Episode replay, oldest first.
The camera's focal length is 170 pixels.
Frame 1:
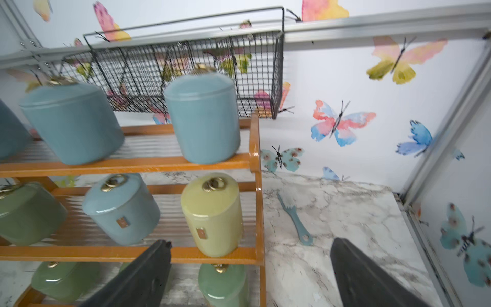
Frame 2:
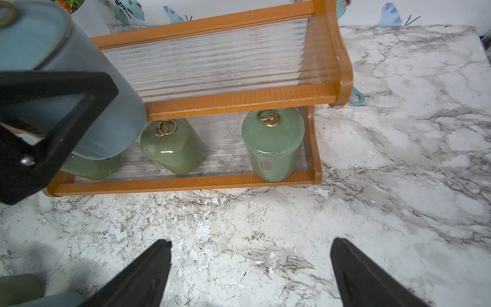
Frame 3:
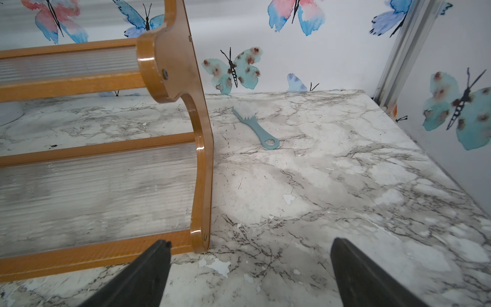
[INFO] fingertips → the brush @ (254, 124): 270 millimetres.
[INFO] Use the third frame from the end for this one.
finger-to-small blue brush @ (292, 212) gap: 413 millimetres.
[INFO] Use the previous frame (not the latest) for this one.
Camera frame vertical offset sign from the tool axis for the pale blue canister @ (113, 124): Up.
